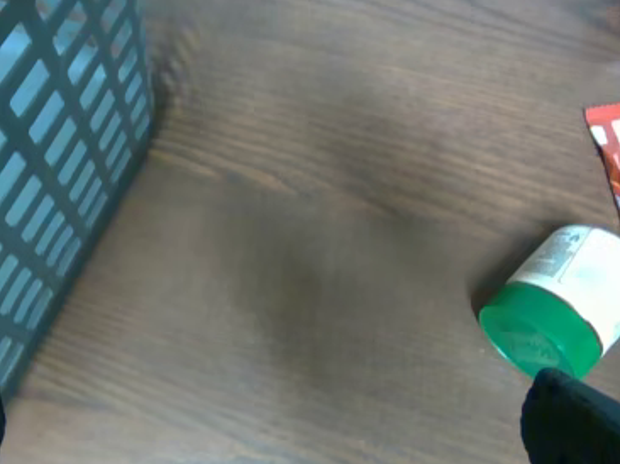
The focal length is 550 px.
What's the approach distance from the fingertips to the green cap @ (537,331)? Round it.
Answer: 7 inches.
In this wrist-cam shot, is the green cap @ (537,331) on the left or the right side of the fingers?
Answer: Right.
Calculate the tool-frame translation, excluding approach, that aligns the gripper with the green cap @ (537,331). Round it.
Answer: Right 6 inches, down 5 inches.
